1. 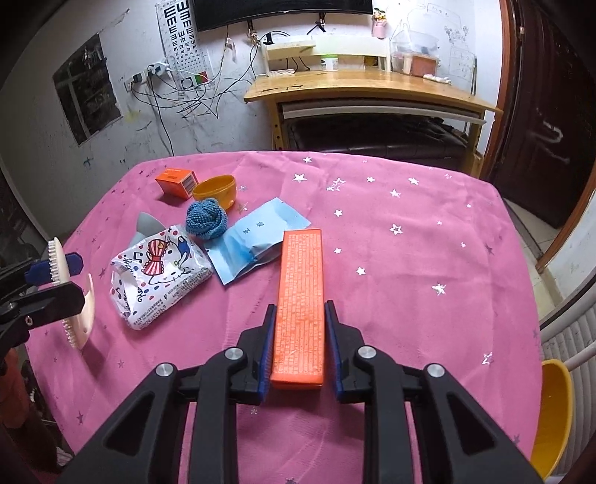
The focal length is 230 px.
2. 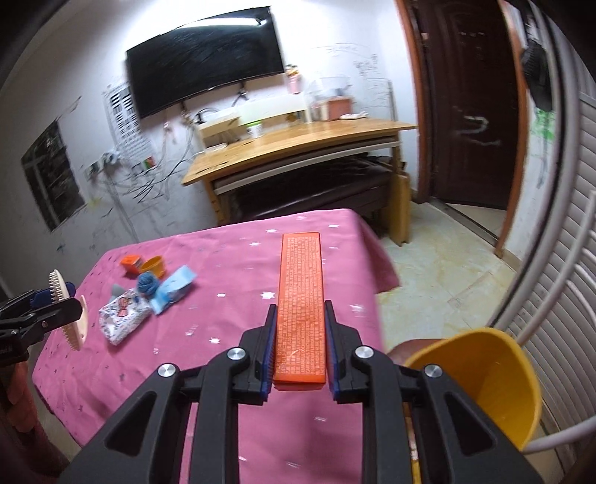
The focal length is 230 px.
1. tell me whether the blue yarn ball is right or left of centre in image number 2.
left
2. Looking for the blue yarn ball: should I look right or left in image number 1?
left
